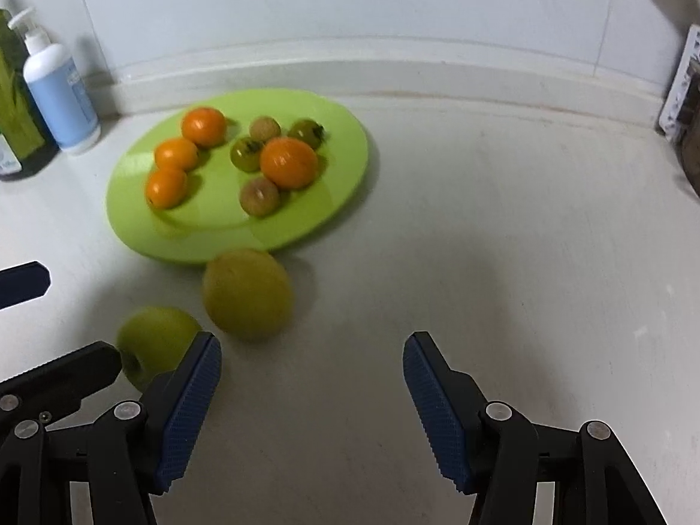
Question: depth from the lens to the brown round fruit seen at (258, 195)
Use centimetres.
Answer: Approx. 24.6 cm

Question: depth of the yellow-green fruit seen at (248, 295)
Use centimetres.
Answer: Approx. 18.0 cm

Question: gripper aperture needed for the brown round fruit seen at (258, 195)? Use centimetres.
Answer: Approx. 2.7 cm

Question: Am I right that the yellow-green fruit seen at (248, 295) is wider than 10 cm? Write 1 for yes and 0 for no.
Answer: 0

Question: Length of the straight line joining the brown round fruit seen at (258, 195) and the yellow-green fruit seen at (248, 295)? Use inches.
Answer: Approx. 3.4 in

